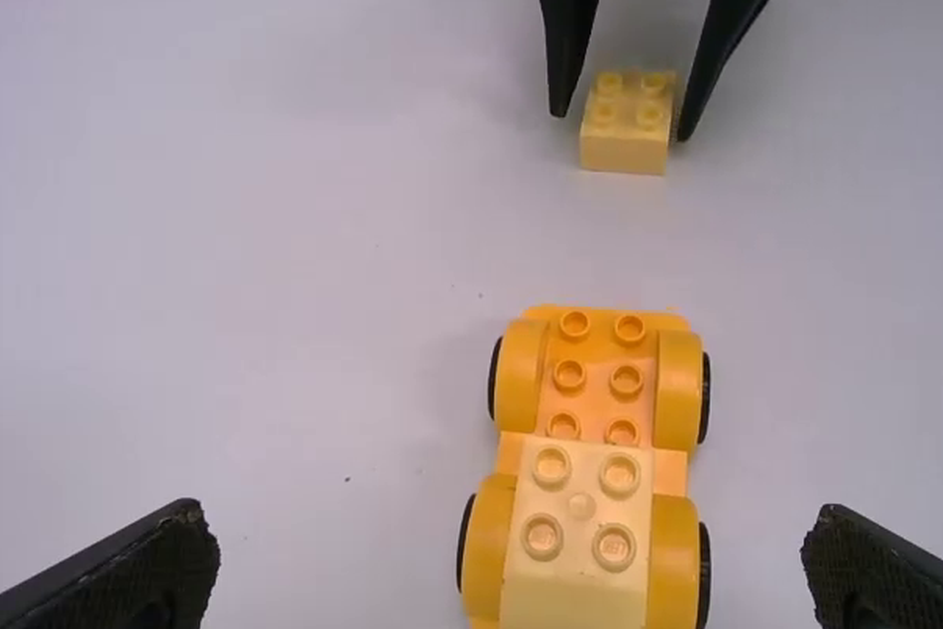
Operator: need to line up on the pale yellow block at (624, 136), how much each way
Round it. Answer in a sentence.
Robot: It needs 0.04m right and 0.03m up.
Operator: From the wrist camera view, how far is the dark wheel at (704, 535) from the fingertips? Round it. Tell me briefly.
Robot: About 0.07m straight-line.
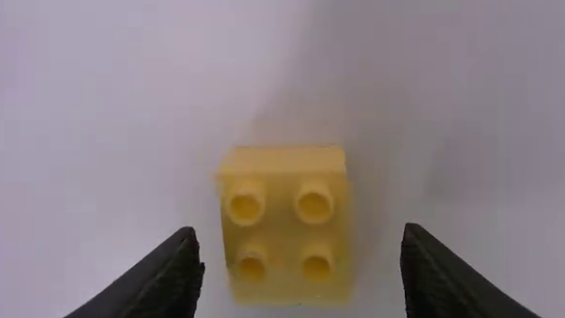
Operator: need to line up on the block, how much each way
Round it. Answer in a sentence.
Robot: It needs 0.00m left and 0.02m up.
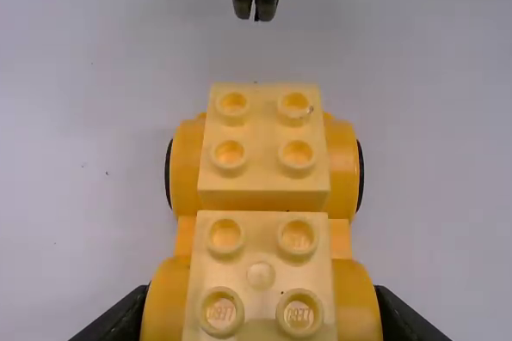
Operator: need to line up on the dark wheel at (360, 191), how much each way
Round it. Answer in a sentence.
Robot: It needs 0.03m right and 0.02m up.
